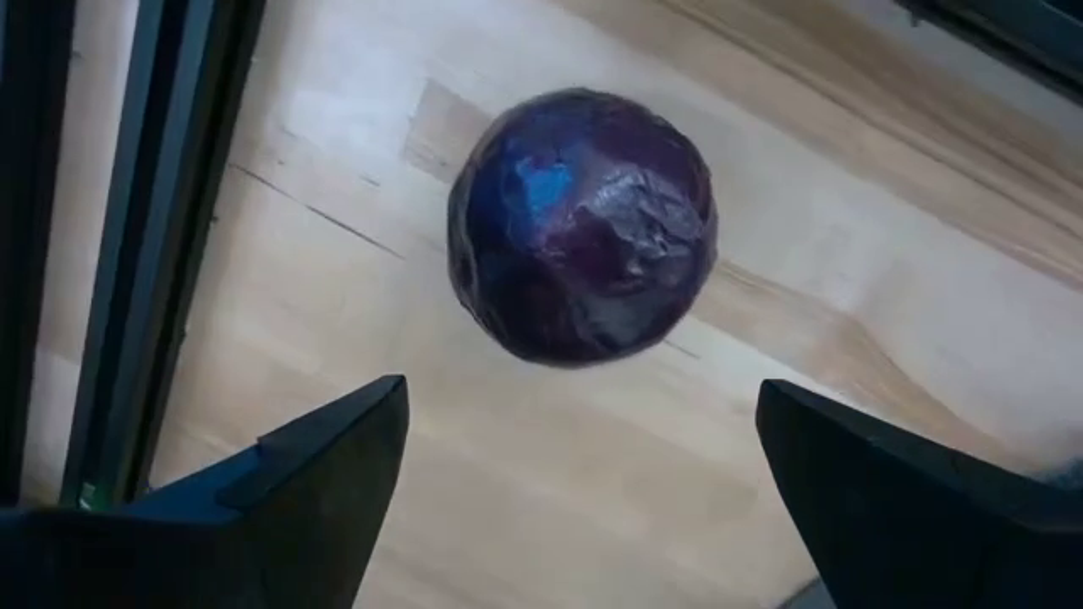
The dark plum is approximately 62mm in width.
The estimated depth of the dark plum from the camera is 114mm.
